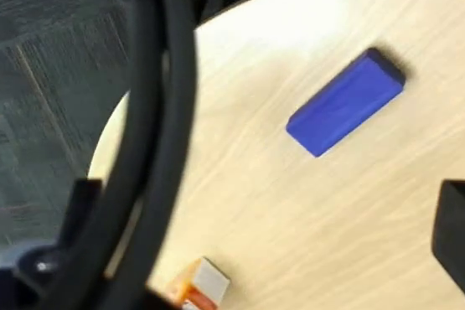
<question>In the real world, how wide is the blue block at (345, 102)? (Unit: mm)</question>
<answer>54 millimetres</answer>
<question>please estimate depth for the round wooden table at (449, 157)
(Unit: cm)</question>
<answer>64.3 centimetres</answer>
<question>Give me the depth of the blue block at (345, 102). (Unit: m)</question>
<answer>0.631 metres</answer>
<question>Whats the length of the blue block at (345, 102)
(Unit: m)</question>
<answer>0.126 metres</answer>
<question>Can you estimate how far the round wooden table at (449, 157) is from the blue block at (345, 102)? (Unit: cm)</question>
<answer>12.6 centimetres</answer>
